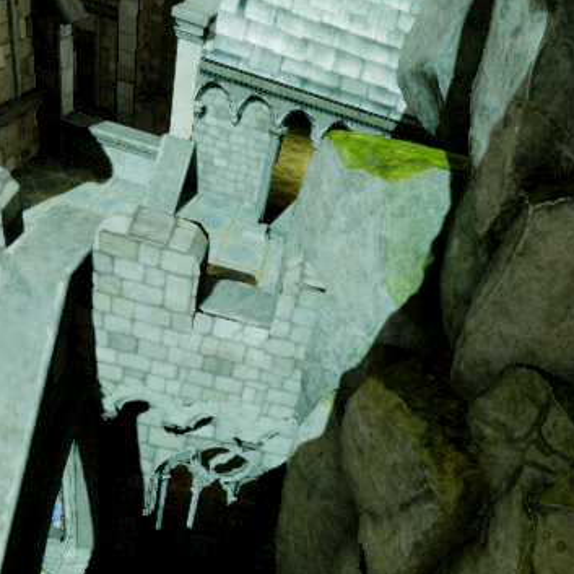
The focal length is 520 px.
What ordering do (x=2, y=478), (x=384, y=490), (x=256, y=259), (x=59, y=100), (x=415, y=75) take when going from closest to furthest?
(x=384, y=490) < (x=2, y=478) < (x=415, y=75) < (x=256, y=259) < (x=59, y=100)

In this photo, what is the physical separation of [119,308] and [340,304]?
3.10 meters

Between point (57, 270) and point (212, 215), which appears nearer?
point (57, 270)

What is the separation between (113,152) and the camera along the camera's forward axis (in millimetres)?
12998

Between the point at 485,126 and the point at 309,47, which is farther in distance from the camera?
the point at 309,47

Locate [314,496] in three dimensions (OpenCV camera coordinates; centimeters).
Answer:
(38, 285, 674)

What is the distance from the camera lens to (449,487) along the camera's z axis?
4800 mm

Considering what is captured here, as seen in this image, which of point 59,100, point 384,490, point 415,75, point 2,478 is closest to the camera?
point 384,490

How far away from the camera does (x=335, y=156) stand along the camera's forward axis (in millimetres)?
6501

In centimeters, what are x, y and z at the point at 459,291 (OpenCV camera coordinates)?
(196, 7, 576)

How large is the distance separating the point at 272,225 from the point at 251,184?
158 cm

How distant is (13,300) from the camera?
6.87 metres

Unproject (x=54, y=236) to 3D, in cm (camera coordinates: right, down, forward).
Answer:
(-311, -63, 751)

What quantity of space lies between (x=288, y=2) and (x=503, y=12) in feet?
28.2

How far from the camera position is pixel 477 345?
5033 mm

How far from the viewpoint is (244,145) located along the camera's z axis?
1271 cm

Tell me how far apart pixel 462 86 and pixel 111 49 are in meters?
17.4

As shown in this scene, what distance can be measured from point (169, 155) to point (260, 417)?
22.8 ft

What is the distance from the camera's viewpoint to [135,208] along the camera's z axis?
7.16 m

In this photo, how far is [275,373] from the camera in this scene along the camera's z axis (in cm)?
781

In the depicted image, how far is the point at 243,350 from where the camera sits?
303 inches

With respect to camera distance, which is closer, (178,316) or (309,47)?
(178,316)

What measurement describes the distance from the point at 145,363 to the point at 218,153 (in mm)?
6503
